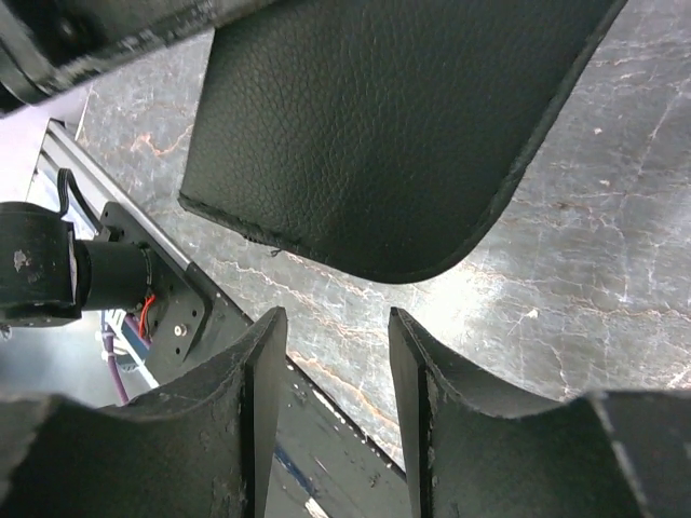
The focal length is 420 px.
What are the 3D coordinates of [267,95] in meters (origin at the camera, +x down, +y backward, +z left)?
(-0.042, -0.107, 0.019)

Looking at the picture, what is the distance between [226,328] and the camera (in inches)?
13.65

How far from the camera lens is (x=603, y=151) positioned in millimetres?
205

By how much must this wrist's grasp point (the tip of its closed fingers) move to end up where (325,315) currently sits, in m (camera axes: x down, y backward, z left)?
(0.018, -0.145, 0.011)

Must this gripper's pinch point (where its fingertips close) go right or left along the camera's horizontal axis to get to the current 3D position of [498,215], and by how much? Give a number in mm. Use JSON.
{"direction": "right", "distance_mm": 46}

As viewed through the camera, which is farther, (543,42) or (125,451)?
(543,42)

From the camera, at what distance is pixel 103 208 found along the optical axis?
0.464 meters

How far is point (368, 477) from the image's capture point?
26.9 centimetres

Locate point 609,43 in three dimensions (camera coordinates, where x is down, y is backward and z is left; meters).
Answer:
(-0.107, -0.206, -0.131)

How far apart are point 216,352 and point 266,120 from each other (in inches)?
11.05

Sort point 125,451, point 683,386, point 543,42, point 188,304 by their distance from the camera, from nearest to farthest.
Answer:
point 125,451
point 543,42
point 683,386
point 188,304

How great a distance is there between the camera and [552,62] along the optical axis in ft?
0.334

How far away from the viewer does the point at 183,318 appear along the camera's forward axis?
1.200 ft

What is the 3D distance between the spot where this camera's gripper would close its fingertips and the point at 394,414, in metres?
0.140

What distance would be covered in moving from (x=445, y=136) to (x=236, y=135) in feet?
0.181

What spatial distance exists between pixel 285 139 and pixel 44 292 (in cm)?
27.4

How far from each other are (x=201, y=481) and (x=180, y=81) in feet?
1.367

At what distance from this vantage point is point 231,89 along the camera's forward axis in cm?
10.7

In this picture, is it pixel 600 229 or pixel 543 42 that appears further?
pixel 600 229

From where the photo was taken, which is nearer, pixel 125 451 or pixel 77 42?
pixel 125 451

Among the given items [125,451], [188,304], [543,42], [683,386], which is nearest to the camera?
[125,451]

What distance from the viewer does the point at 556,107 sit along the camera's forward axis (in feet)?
0.352

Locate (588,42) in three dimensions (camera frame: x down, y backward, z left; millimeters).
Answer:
(-52, -100, -59)

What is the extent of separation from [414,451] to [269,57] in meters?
0.103

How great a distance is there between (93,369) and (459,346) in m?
0.418

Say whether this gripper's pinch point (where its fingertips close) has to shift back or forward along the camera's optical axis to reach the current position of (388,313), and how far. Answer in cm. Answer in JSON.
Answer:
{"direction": "forward", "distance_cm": 11.8}

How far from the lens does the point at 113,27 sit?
0.084 metres
